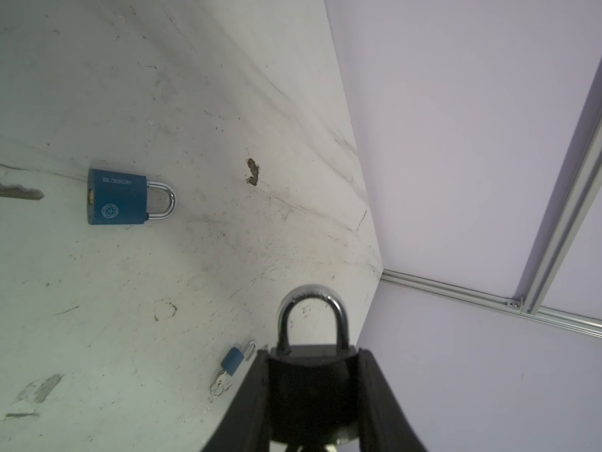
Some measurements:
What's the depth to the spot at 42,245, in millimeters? 182 millimeters.
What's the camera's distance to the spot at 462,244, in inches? 24.5 inches.
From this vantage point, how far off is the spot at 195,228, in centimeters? 27.0 centimeters.
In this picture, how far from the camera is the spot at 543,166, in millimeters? 413 millimeters.
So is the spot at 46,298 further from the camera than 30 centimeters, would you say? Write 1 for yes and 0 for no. 0
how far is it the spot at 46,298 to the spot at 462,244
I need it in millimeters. 732 millimeters.
